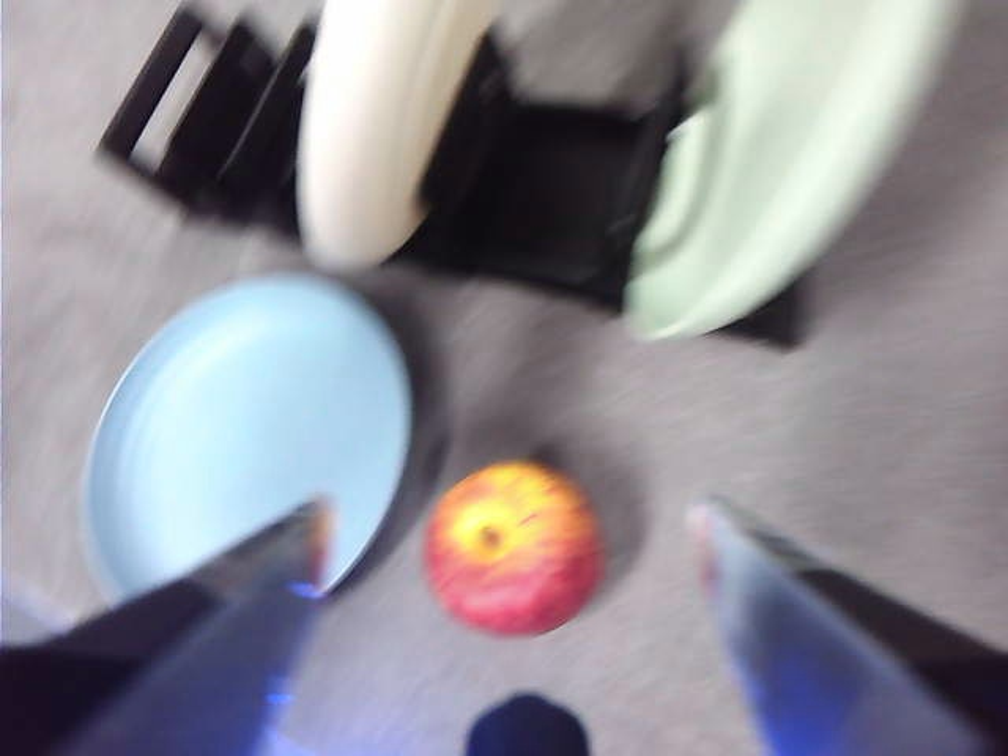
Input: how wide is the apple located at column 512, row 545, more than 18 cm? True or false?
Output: false
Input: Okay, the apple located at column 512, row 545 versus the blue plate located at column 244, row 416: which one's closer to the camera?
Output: the apple
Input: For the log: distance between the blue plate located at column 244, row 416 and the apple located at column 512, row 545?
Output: 20.8 cm
